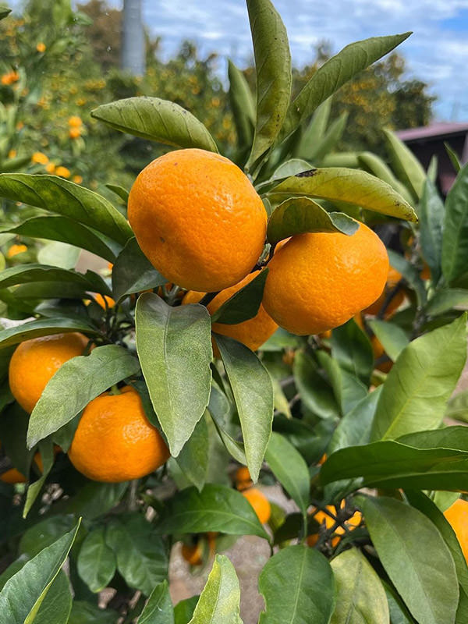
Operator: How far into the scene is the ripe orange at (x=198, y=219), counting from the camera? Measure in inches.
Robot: Maybe 13.9 inches.
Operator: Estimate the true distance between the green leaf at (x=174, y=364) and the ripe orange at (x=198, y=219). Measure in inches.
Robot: approx 2.6 inches
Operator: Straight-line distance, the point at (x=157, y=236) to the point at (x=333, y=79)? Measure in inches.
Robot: That's roughly 5.0 inches.
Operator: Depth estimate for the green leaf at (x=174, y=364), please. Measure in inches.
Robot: I'd estimate 14.2 inches.
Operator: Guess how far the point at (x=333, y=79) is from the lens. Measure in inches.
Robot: Looks like 15.8 inches.
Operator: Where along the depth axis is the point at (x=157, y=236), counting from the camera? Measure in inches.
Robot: 14.3 inches.
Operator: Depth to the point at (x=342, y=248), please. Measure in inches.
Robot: Roughly 14.9 inches from the viewpoint.
